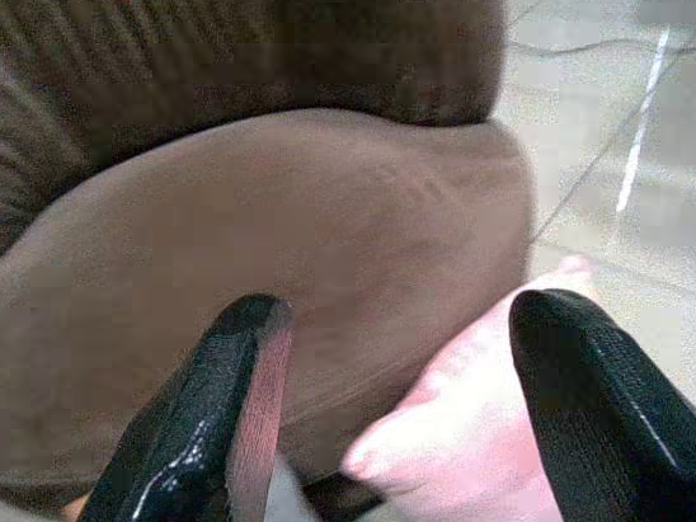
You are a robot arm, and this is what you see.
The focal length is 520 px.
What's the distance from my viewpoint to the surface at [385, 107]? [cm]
70.6 cm
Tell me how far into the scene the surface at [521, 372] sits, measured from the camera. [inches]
4.0 in
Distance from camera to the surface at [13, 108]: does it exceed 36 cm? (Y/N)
Y
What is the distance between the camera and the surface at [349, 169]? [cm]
59.3 cm
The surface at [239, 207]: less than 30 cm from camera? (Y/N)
N
